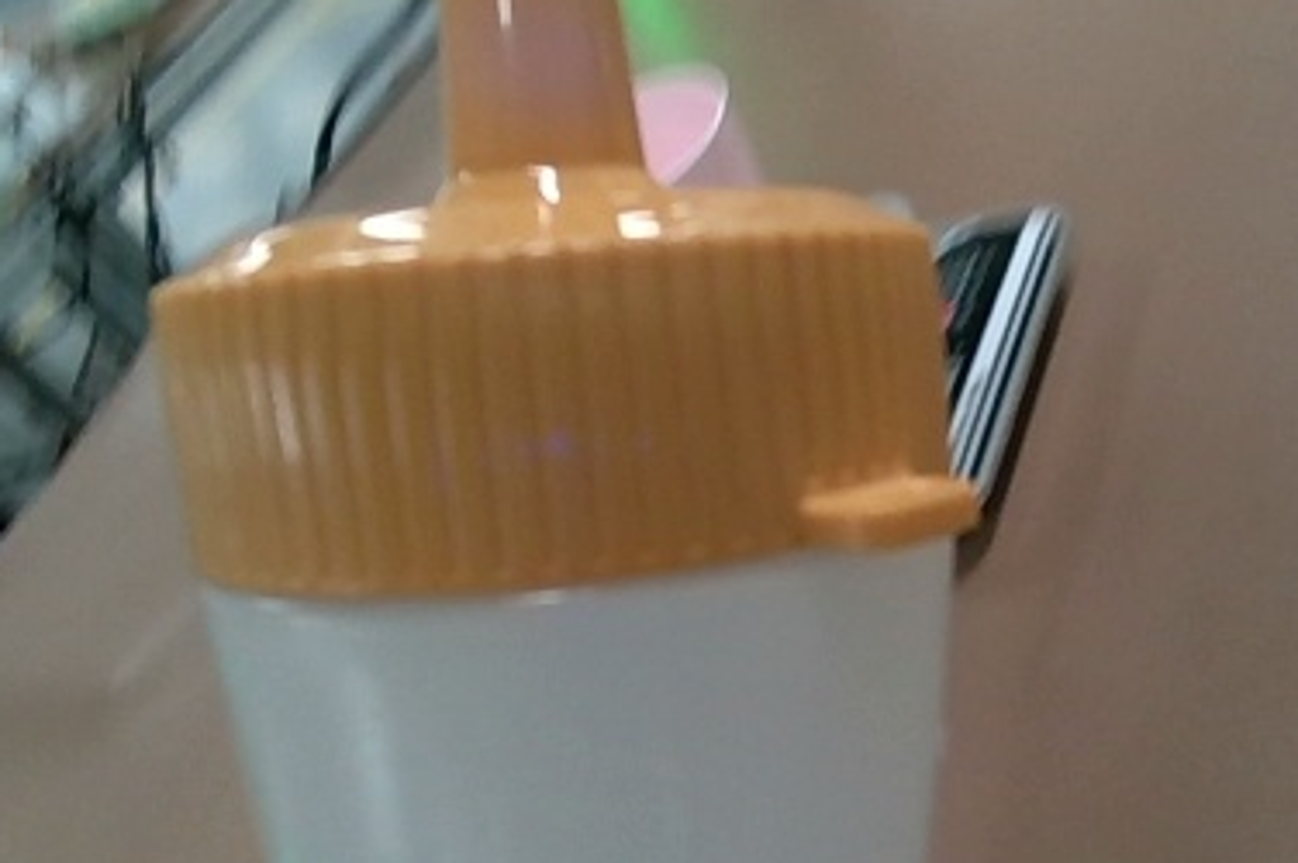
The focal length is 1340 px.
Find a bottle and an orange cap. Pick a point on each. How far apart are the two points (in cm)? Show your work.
Bottle: pixel (581, 509), depth ≈ 7.9 cm
Orange cap: pixel (574, 371), depth ≈ 7.7 cm
Gap across the image ≈ 0.8 cm
Depth gap = 7.9 − 7.7 = 0.2 cm
Distance = √(gap across the image² + depth gap²) = √(0.8² + 0.2²) = 0.8 cm
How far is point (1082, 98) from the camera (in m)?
0.534
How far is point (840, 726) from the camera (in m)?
0.090
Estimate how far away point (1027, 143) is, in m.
0.533
